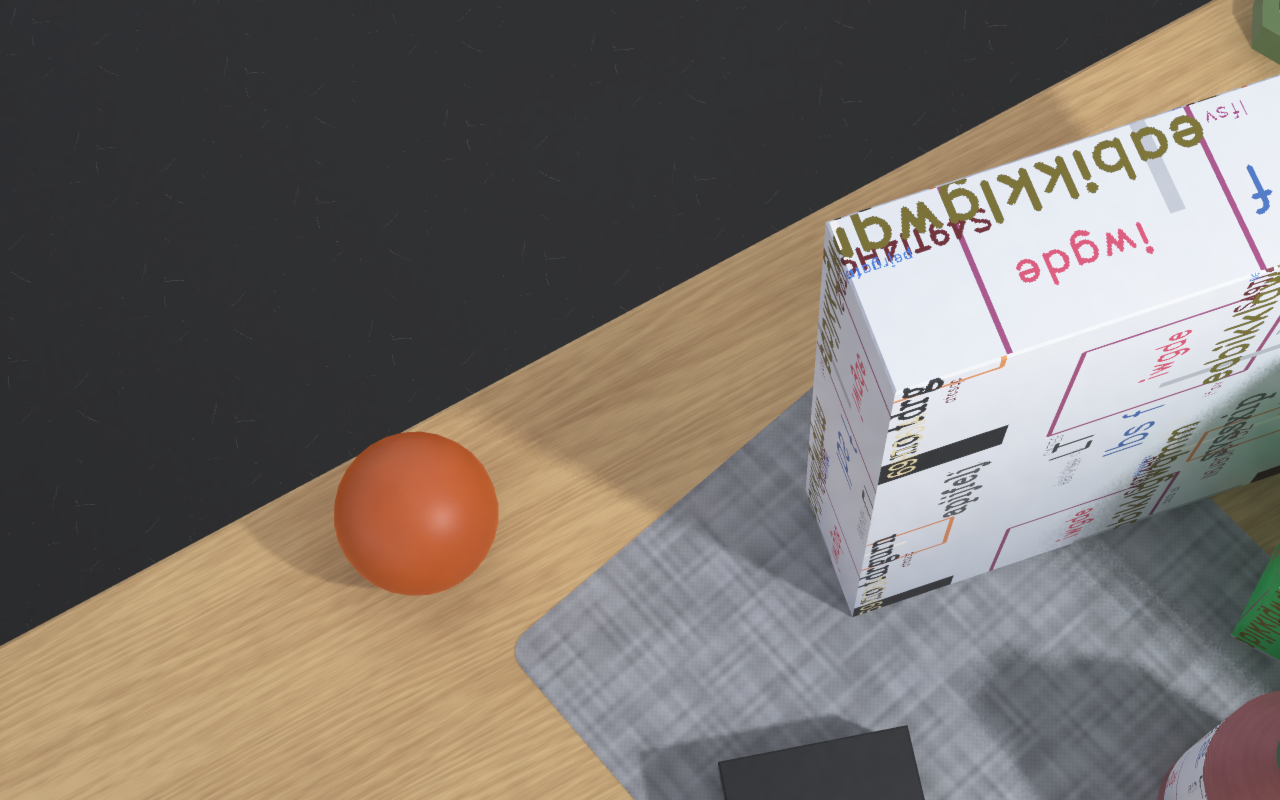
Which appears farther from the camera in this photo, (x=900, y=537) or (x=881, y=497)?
(x=900, y=537)

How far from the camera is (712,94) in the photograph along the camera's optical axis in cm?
179.4

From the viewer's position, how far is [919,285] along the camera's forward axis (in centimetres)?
57.6

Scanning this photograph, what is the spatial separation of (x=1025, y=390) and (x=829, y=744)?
21.5cm

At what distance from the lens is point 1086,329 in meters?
0.568

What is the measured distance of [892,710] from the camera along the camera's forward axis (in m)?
0.808

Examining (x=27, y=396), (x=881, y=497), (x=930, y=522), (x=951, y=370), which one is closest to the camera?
(x=951, y=370)

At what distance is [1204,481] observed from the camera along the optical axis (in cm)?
79.9

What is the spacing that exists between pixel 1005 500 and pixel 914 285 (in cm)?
17.0

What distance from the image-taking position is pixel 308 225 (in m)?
1.773

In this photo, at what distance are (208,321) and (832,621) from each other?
1.044 metres

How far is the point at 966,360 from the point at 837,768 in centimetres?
24.7

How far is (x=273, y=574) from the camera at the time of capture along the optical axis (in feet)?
2.765

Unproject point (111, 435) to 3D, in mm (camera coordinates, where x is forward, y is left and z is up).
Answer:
(1717, 454, -31)

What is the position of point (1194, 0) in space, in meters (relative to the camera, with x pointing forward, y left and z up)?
(1.798, -0.499, 0.360)

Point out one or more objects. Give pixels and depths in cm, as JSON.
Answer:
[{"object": "ball", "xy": [416, 513], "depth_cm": 78.0}]

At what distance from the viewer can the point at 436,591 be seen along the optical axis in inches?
31.69

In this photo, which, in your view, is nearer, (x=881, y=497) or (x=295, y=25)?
(x=881, y=497)
